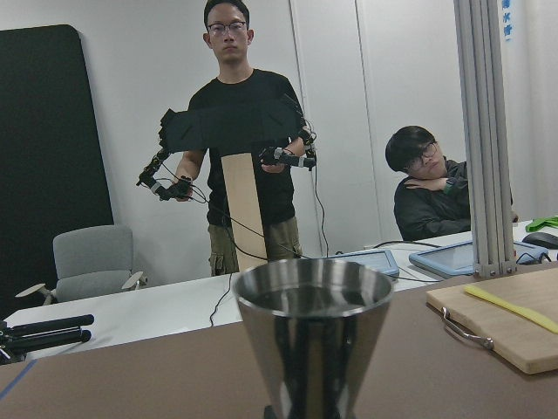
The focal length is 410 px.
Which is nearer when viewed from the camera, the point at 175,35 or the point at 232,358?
the point at 232,358

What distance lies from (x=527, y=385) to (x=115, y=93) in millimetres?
2526

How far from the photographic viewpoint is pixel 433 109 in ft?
8.86

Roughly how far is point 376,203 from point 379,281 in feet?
8.38

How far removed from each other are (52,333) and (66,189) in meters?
1.67

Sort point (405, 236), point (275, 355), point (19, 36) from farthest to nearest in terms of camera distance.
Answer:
point (19, 36)
point (405, 236)
point (275, 355)

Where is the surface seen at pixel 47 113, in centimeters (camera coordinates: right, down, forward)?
(-131.2, -55.4, 228.6)

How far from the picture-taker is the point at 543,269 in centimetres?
71.6

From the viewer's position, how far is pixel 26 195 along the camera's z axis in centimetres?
230.4

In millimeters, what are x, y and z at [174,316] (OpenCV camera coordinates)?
(-272, 272, 1054)

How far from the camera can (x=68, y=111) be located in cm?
231.2

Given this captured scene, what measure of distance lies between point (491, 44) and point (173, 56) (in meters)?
2.15

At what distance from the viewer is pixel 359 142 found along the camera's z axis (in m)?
2.66

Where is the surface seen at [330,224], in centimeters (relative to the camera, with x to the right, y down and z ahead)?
(34.3, 8.6, 270.8)

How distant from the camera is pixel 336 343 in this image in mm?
200

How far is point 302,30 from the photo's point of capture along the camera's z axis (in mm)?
2531

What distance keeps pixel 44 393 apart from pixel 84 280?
175.1cm

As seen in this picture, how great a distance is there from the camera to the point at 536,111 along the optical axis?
7.969 ft

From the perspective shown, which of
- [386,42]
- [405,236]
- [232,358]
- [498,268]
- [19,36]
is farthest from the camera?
[386,42]

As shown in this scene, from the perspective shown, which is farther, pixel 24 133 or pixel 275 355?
pixel 24 133

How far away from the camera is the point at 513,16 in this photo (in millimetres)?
2384

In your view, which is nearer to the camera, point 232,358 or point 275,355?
point 275,355

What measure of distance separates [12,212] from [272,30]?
186.8 centimetres
